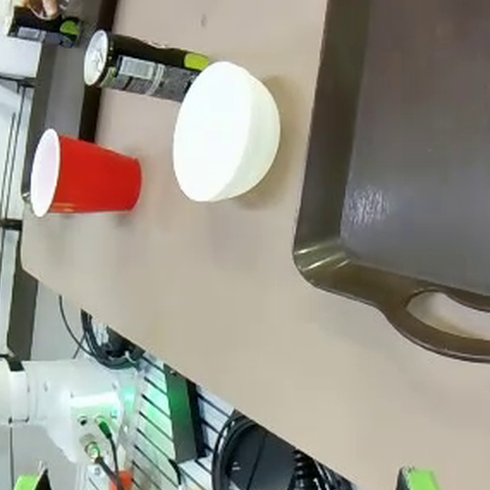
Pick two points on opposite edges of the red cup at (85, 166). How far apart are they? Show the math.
Physical size ≈ 7.9 cm
Opposite edges: (85, 141), (85, 212)
Size in the image = 212 - 141 = 71 px
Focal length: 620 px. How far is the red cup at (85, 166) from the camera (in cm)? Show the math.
Depth = focal length * physical size / size in the image = 620 * 7.9 / 71 = 69.0 cm
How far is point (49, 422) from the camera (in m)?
1.005
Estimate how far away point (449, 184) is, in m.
0.340
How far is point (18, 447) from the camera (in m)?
4.660
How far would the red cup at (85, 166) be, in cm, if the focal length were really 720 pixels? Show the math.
Depth = focal length * physical size / size in the image = 720 * 7.9 / 71 = 80.1 cm
